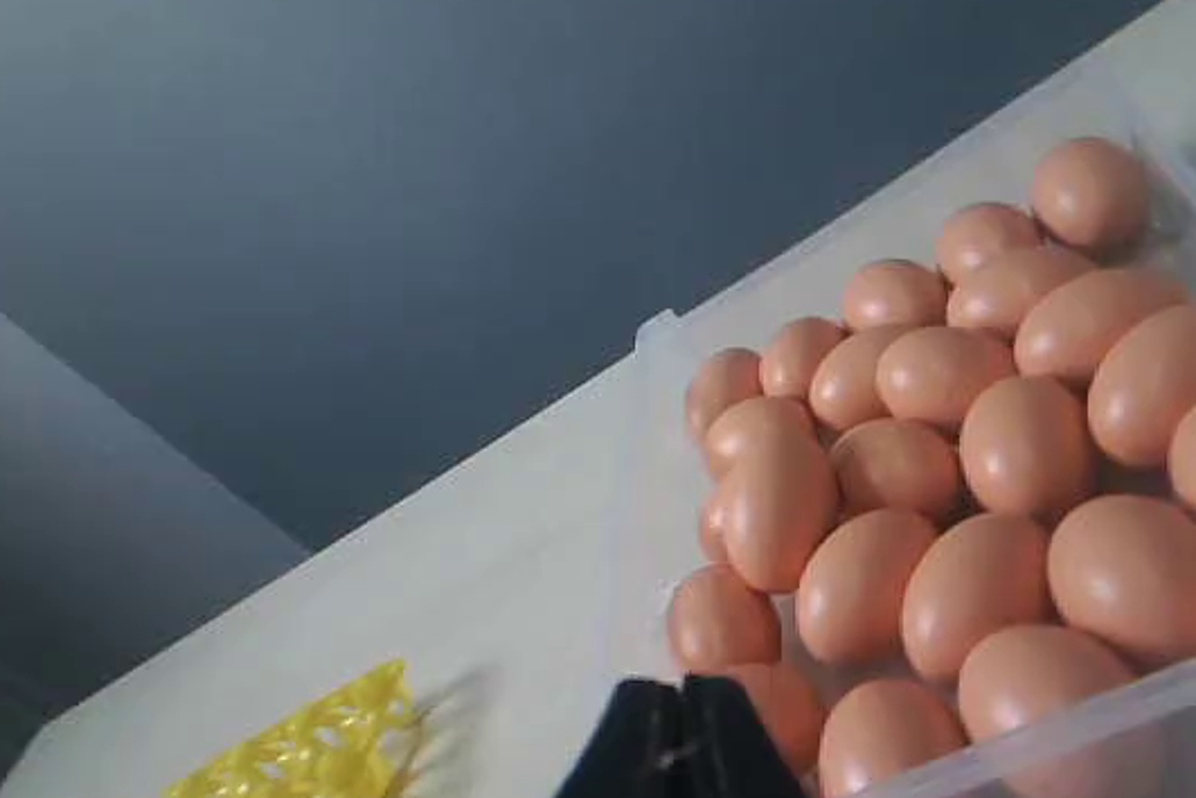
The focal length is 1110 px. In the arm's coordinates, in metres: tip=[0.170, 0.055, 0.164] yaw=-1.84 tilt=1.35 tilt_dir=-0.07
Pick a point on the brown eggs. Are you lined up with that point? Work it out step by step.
Brown eggs: at (1030, 442)
Where the gripper would land, going straight down: below the picture
Offset right in the picture ≈ 0.015 m
Offset up in the picture ≈ 0.202 m
Picture right, in the arm's axes = (cos(yaw), sin(yaw)) = (cos(-1.84), sin(-1.84)) = (-0.266, -0.964)
Picture up, in the arm's axes = (-sin(yaw), cos(yaw)) = (0.964, -0.266)
Move = offset right * picture right + offset up * picture up = 0.015 * (-0.266, -0.964) + 0.202 * (0.964, -0.266) = (0.191, -0.068) m
Target = tip + move = (0.170, 0.055) + (0.191, -0.068) = (0.361, -0.013) m
Length of the move = sqrt(0.191^2 + (-0.068)^2) = 0.203 m
Lined up (within 0.02 m)? 0.203 >= 0.02, so no
